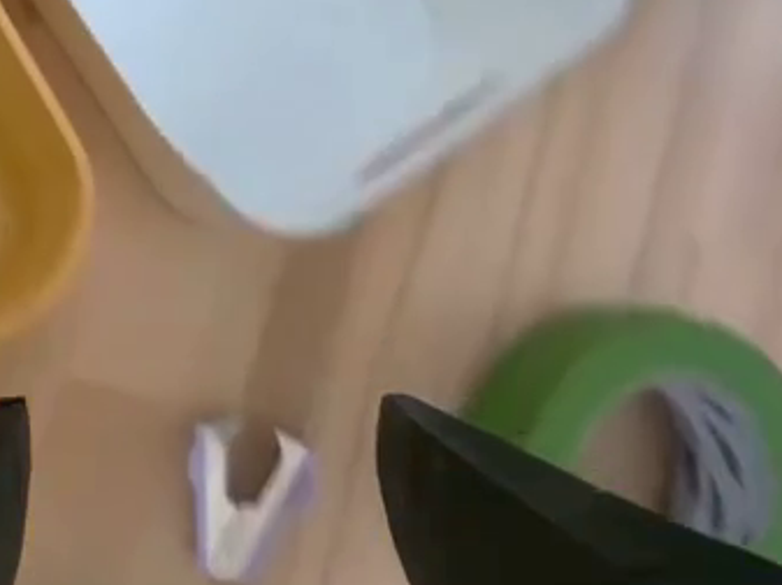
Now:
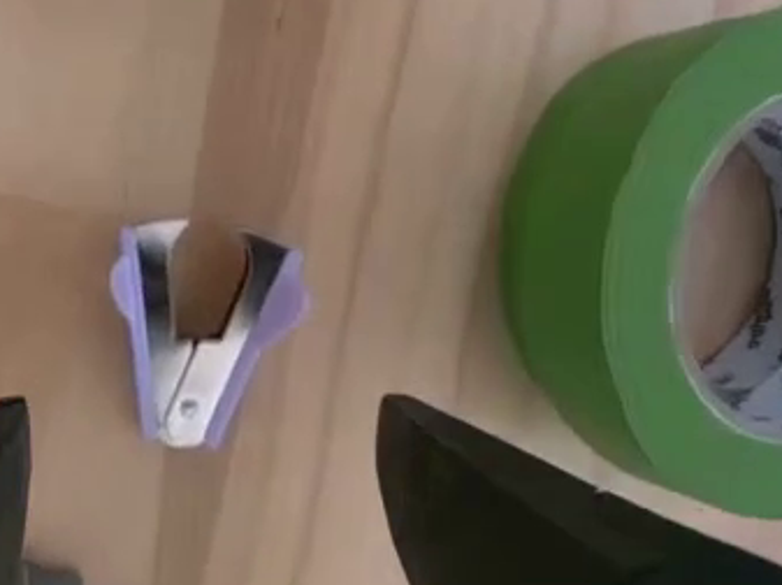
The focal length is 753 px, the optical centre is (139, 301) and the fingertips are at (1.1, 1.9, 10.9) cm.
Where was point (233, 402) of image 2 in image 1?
[261, 550]
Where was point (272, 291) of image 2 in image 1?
[294, 476]
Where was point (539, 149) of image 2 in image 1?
[493, 383]
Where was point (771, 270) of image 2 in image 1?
[675, 479]
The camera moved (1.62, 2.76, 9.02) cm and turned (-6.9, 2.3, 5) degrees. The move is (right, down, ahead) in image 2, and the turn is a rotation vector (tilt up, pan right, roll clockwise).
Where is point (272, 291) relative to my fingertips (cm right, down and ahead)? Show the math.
Match in image 1: (294, 476)
Lens distortion: small
Without the rotation = (294, 476) rotated by (6.9, -2.3, -5) degrees = (270, 369)
Parallax in y = 369 - 291 = 78 px
Pixels from centre = 369 - 301 = 68 px
Depth = (focal length * move down - pixels from centre * move ahead) / parallax = (753 * 2.76 - 68 * 9.02) / 78 = (2078.28 - 613.36) / 78 = 1464.92 / 78 = 18.8 cm
Right of the camera = (x - centre x) * depth / focal length = (272 - 139) * 18.8 / 753 = 3.3 cm
Down from the camera = (y - centre y) * depth / focal length = (291 - 301) * 18.8 / 753 = -0.2 cm
From the fingertips = (right, down, depth) - fingertips = (3.3, -0.2, 18.8) - (1.1, 1.9, 10.9) = (2.2, -2.1, 7.9) cm
Between the fingers? no
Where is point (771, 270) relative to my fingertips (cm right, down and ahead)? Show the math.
Match in image 1: (675, 479)
Lens distortion: small
Without the rotation = (675, 479) rotated by (6.9, -2.3, -5) degrees = (631, 338)
Parallax in x = 631 - 771 = -140 px
Pixels from centre = 631 - 139 = 492 px
Depth = (focal length * move right - pixels from centre * move ahead) / parallax = (753 * 1.62 - 492 * 9.02) / (-140) = (1219.86 - 4437.84) / (-140) = -3217.98 / (-140) = 23.0 cm
Right of the camera ~ 19.6 cm
Down from the camera ~ -1.0 cm
From the fingertips = (right, down, depth) - fingertips = (19.6, -1.0, 23.0) - (1.1, 1.9, 10.9) = (18.5, -2.9, 12.1) cm
Between the fingers? no
